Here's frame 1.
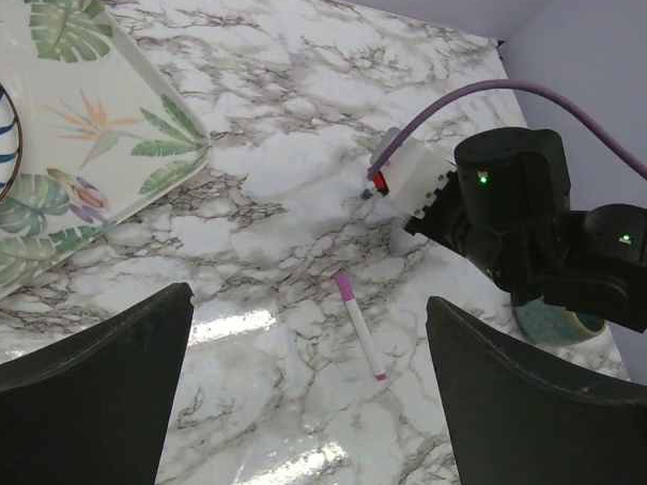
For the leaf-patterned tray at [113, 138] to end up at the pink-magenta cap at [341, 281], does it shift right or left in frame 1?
Right.
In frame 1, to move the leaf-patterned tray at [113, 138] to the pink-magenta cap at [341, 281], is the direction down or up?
Down.
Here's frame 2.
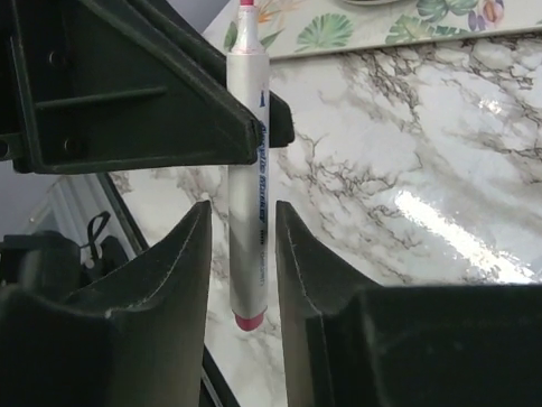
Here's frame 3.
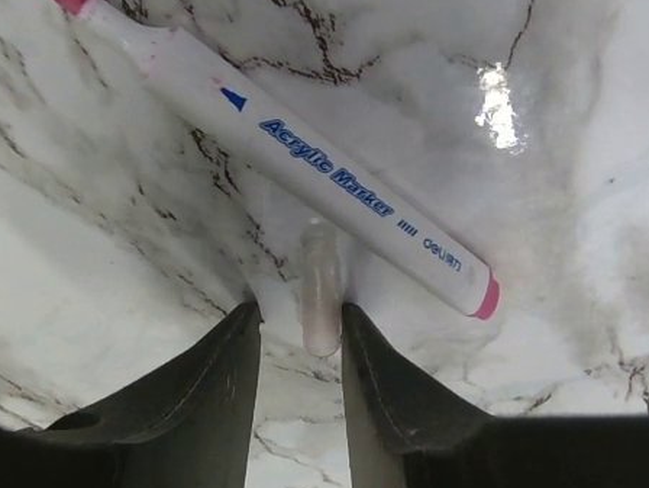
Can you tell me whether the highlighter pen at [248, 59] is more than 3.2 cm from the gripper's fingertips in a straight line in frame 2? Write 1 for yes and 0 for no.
1
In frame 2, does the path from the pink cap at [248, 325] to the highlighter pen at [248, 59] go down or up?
Up.
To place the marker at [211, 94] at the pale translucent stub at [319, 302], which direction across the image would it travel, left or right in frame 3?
Right.
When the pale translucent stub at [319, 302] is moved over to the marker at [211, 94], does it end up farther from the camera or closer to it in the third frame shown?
Closer.
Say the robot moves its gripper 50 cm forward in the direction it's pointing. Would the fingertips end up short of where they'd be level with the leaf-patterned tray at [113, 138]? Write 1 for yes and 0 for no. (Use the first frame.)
0
